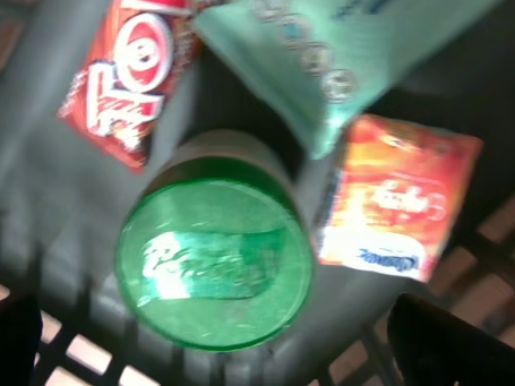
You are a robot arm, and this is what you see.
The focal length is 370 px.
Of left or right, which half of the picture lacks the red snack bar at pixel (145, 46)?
right

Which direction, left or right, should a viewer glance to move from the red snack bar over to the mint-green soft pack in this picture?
right

